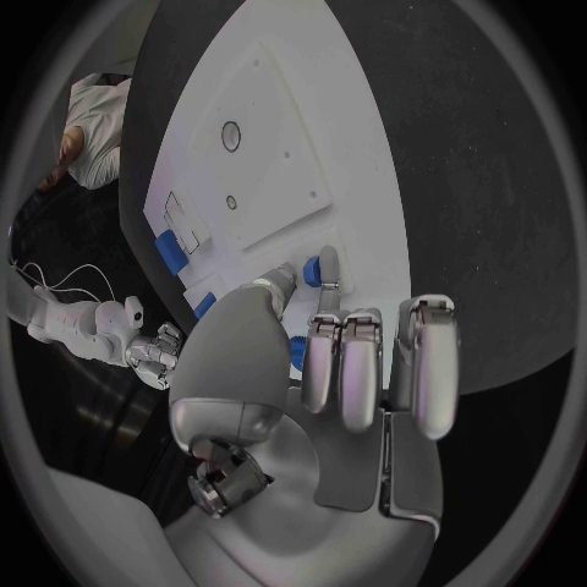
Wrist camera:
white task board visible? True or false?
true
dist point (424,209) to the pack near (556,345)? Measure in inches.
not in this picture
Measure how far point (275,190) and point (321,192) are from each other. Measure in inches.
1.5
I want to know how far the small blue peg near (313,273) is from the camera. Measure in inches.
5.2
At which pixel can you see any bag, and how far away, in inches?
can't see any bag
